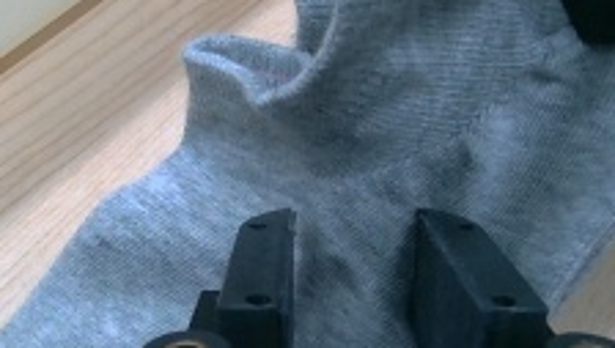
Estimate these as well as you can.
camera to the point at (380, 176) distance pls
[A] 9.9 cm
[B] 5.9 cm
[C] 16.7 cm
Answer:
[A] 9.9 cm
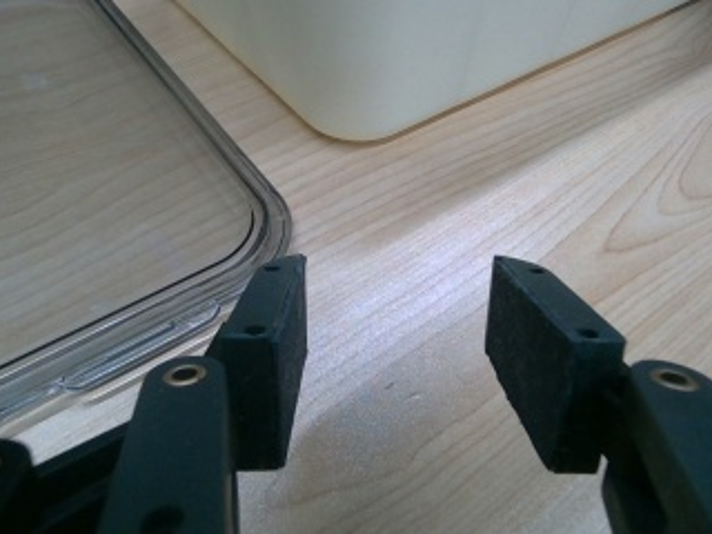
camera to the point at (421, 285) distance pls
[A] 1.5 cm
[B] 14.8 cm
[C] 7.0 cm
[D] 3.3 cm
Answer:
[B] 14.8 cm
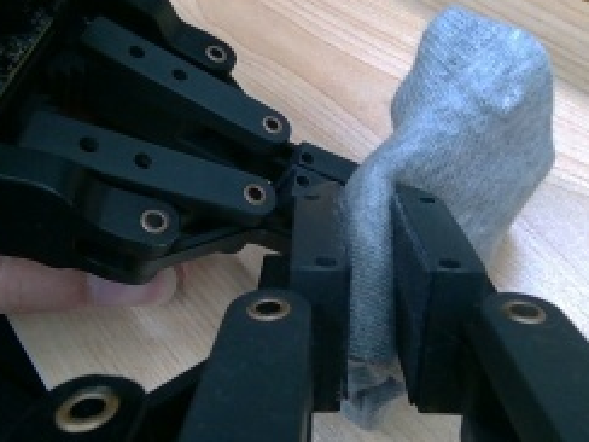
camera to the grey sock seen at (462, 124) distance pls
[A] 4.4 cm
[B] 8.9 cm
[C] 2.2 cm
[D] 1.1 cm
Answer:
[B] 8.9 cm
